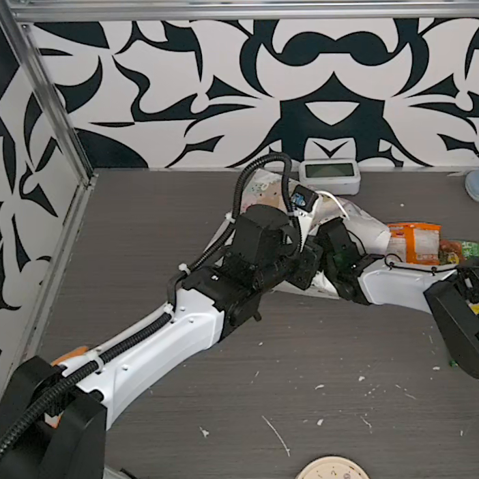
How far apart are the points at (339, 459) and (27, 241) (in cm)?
72.6
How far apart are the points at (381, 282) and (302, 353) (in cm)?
26.2
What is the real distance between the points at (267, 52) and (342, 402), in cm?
68.8
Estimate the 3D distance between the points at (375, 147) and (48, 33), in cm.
72.9
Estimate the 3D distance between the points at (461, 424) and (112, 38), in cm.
96.3
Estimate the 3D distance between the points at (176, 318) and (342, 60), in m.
0.702
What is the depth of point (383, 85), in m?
1.110
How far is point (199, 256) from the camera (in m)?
0.664
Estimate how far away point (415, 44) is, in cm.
103.5
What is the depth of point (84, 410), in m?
0.431
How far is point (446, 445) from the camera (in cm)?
83.8
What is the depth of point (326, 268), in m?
0.860
